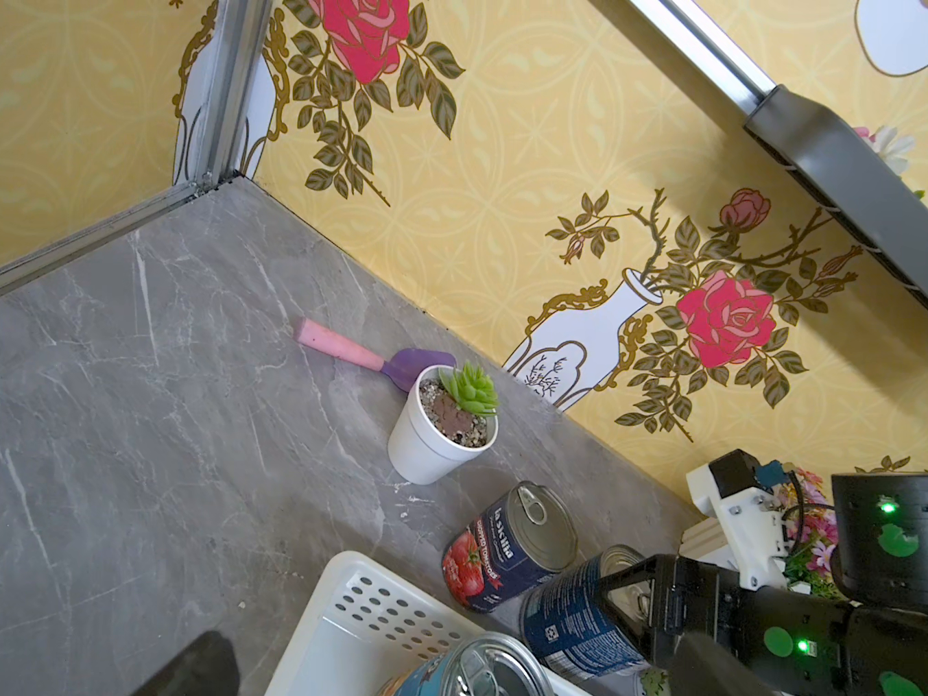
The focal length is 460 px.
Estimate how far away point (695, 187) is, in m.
0.512
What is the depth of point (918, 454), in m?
0.626
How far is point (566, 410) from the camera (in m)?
0.727
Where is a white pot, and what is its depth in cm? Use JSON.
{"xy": [426, 455], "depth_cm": 42.8}
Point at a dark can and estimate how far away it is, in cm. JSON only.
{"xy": [518, 544], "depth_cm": 35.4}
